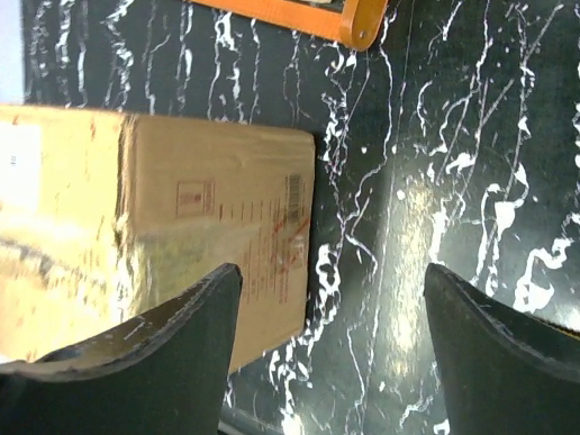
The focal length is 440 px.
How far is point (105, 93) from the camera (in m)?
0.533
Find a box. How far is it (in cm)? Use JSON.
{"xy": [106, 209], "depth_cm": 23.9}
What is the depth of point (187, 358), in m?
0.095
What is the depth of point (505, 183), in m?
0.310
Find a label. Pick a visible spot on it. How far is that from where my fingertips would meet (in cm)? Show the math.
Where the fingertips would meet: pixel (334, 276), depth ≈ 14.9 cm
Label: pixel (9, 147), depth ≈ 28.4 cm
Forward = object depth − fingertip depth = 28.4 − 14.9 = 13.5 cm
Right of the fingertips ≈ -21.3 cm
Down from the fingertips ≈ -6.6 cm
Straight-line distance = √(forward² + right² + down²) = √(13.5² + (-21.3)² + (-6.6)²) = 26.1 cm
